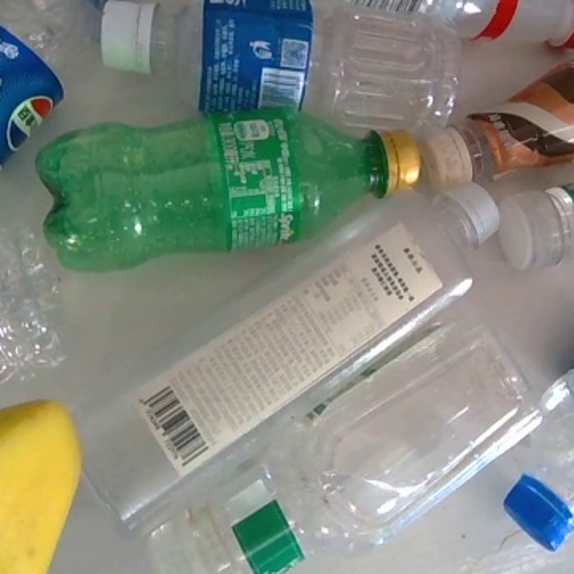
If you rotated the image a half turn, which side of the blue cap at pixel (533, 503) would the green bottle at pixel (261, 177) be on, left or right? right
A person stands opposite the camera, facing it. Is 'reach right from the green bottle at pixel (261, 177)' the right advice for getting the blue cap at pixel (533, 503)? no
